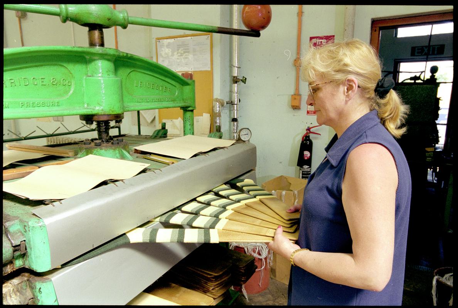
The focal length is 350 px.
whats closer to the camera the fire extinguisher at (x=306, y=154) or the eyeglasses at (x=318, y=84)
the eyeglasses

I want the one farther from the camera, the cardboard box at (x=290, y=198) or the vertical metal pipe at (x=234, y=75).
the vertical metal pipe

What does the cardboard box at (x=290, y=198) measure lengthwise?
0.68 meters

